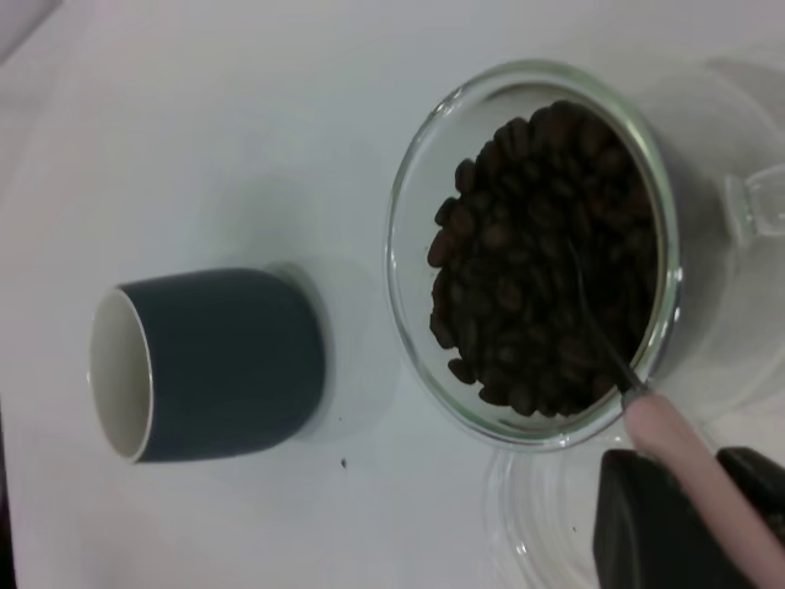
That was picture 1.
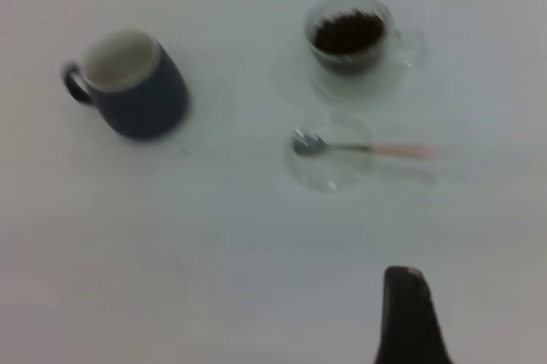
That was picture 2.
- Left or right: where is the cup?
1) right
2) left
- 2)
